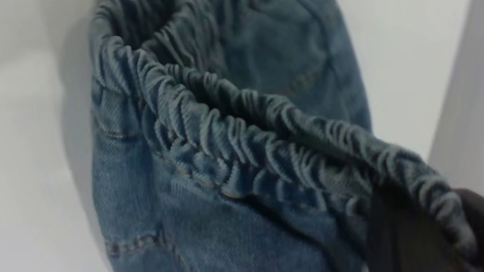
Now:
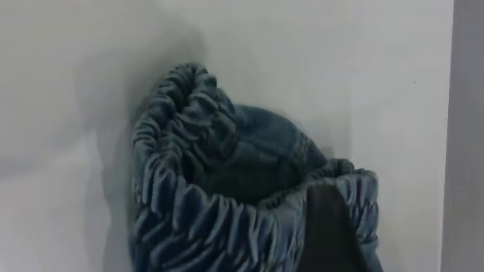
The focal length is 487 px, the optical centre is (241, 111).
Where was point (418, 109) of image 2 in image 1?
[442, 0]
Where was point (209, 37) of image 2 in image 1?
out of view
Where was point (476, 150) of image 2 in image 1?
[474, 71]
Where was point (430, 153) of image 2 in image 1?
[439, 51]
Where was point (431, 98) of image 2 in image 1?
out of view
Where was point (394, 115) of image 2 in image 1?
out of view
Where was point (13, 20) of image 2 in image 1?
out of view
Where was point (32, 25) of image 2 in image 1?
out of view
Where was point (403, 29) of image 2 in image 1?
out of view
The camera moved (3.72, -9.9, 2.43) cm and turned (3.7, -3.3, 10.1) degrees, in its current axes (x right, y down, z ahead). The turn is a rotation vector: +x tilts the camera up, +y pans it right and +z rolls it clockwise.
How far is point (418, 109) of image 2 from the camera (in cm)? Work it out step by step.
Same point in image 1: (442, 0)
Lens distortion: small
With the camera's turn undone = (442, 0) rotated by (-3.7, 3.3, -10.1) degrees = (452, -6)
Parallax in y = -6 - 109 = -115 px
Pixels from centre = -6 - 111 = -117 px
Depth = (focal length * move down - pixels from centre * move ahead) / parallax = (487 * (-9.9) - (-117) * 2.43) / (-115) = (-4821.3 - (-284.31)) / (-115) = -4536.99 / (-115) = 39.5 cm
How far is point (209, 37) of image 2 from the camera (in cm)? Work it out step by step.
Same point in image 1: out of view, so can't triangulate
Depth by eye ~ 24.2 cm
